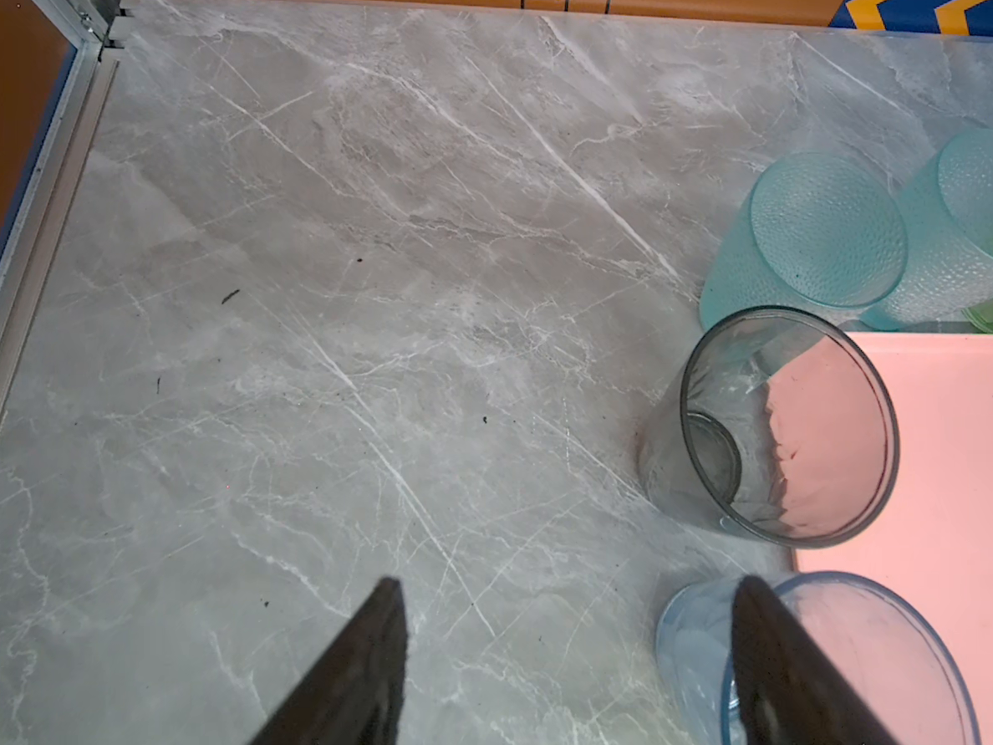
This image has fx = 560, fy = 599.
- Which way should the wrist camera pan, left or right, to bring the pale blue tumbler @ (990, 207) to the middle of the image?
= right
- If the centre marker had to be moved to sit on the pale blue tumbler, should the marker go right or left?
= right
